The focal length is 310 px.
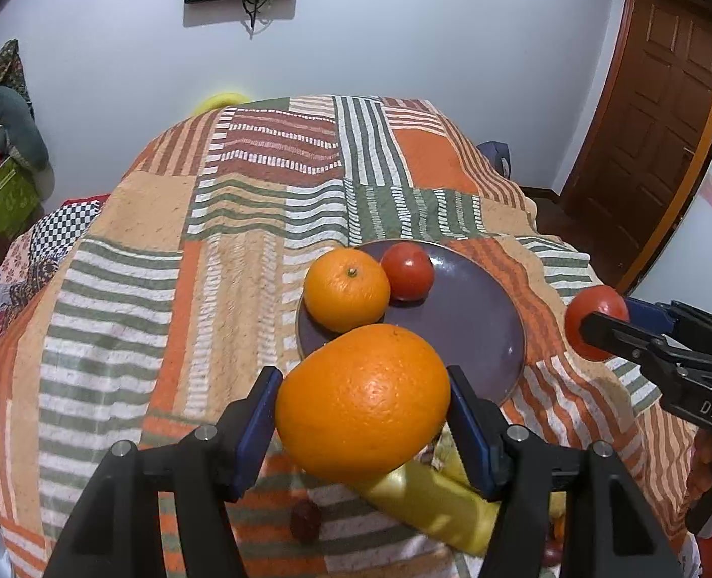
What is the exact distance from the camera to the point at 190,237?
29.7 cm

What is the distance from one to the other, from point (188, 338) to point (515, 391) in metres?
0.272

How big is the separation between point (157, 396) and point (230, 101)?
1.142m

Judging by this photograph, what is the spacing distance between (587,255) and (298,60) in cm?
114.3

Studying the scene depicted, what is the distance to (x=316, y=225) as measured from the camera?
33.1 centimetres

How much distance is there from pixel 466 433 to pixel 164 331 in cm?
25.4

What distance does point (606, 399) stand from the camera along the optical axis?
197 mm

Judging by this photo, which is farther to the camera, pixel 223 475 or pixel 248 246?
pixel 248 246

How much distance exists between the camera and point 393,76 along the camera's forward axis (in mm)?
1078

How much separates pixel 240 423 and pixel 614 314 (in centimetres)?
18.7

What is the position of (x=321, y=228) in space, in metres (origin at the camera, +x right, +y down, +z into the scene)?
(-0.037, -0.065, 0.324)

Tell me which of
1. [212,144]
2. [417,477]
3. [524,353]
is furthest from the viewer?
[212,144]

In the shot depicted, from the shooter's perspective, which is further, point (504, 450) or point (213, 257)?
point (213, 257)

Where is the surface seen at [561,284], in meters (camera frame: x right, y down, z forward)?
(0.246, -0.006, 0.313)

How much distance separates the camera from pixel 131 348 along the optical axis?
0.207 meters

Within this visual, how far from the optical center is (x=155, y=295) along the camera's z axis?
0.250 meters

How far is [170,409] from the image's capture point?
0.182m

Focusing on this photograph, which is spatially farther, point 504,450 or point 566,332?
point 566,332

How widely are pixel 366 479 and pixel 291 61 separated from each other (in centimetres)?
127.0

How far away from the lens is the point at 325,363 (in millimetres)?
88

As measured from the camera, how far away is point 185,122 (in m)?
0.381

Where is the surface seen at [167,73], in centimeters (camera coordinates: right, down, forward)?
(-70.3, -79.7, 77.6)

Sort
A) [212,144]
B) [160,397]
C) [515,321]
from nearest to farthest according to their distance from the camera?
[160,397] < [515,321] < [212,144]
